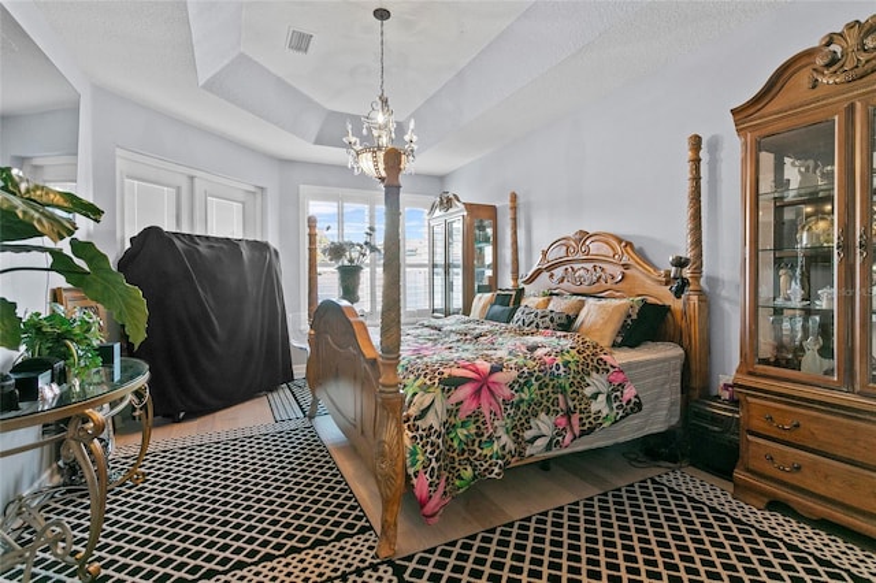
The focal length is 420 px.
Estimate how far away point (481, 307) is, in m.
4.09
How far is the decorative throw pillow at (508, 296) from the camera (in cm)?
397.8
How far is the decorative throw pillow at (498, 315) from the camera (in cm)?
367.4
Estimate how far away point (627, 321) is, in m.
2.81
